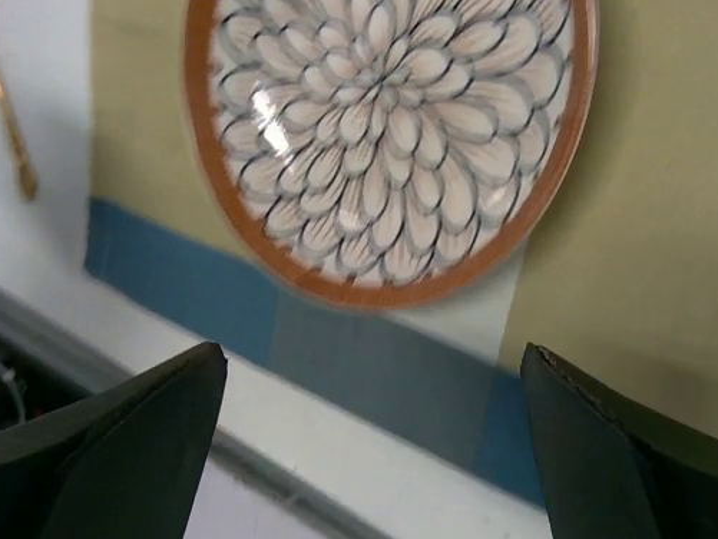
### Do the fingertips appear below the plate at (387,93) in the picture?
Yes.

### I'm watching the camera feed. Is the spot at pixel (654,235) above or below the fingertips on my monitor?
The spot at pixel (654,235) appears above the fingertips in the shot.

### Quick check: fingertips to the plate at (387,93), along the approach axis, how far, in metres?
The plate at (387,93): 0.153 m.

